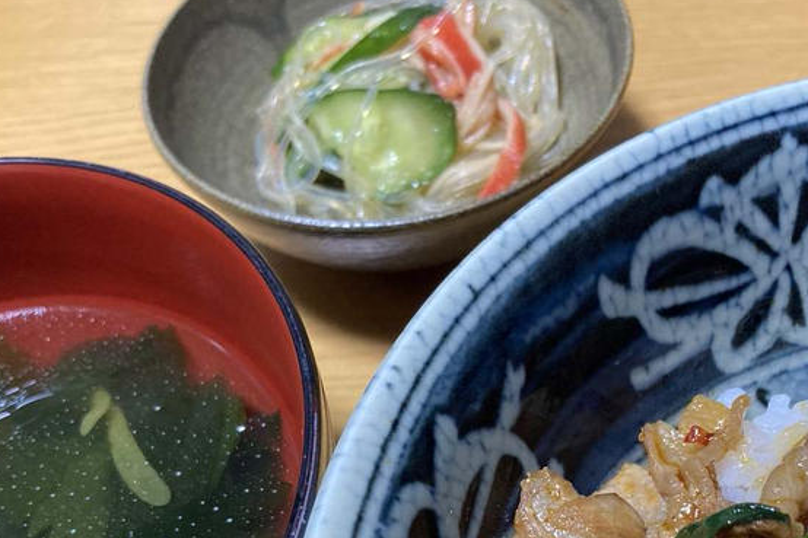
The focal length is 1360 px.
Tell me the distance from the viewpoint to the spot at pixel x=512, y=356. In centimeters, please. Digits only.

22

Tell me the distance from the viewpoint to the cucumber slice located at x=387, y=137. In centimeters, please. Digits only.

33

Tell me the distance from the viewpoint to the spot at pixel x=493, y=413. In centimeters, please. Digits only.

22

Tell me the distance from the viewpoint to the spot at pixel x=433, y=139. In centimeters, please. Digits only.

33

